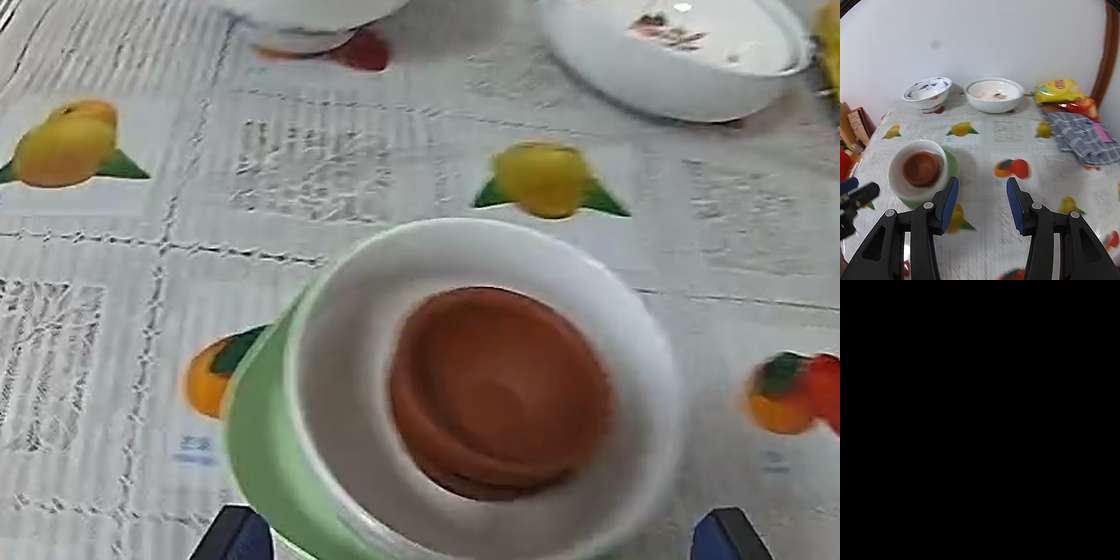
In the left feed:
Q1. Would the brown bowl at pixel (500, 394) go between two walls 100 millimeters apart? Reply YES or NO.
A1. YES

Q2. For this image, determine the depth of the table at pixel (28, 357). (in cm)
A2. 26.5 centimeters

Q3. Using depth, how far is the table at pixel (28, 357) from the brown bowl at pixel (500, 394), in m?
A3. 0.189 meters

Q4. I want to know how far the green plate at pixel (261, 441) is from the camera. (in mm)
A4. 234 millimeters

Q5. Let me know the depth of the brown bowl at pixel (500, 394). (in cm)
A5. 24.8 centimeters

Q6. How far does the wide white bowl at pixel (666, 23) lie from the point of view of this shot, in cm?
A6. 51.9 centimeters

